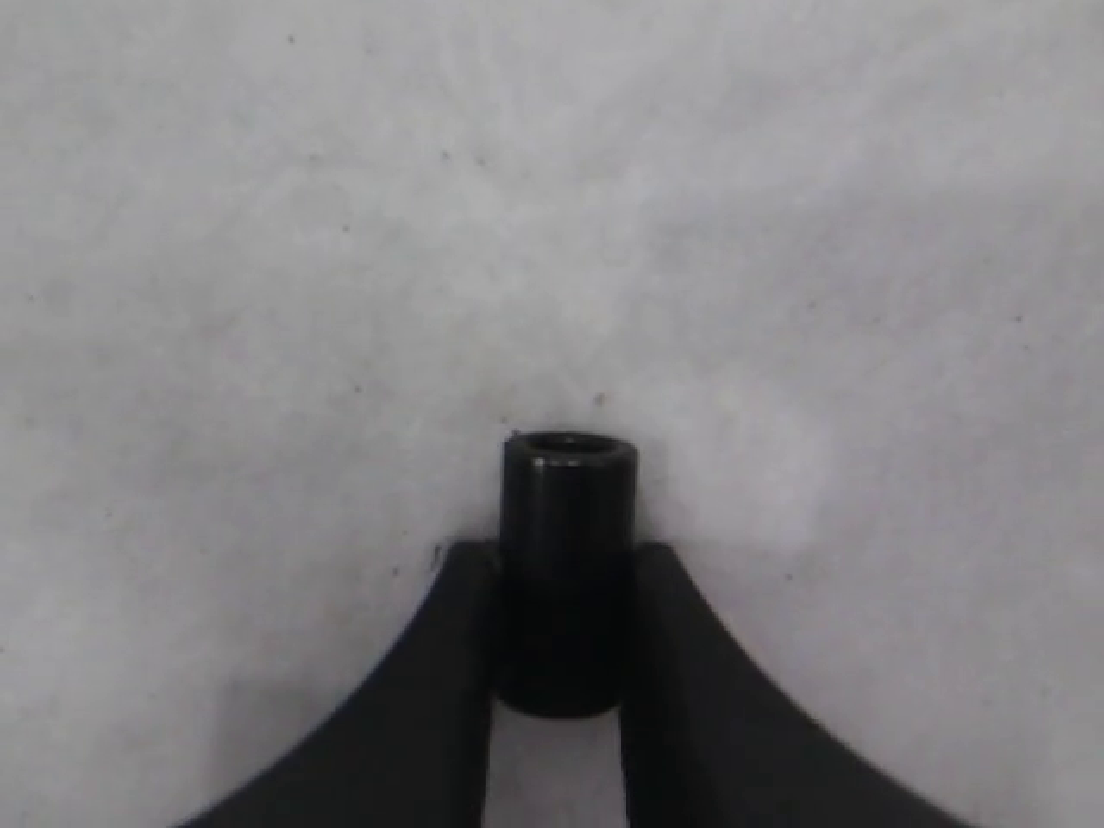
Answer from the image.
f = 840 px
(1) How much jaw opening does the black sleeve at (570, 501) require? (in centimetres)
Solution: It's about 1.7 cm across.
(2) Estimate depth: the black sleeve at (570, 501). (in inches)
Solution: Roughly 4.2 in from the viewpoint.
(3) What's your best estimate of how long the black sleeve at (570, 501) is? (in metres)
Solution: 0.037 m end to end.
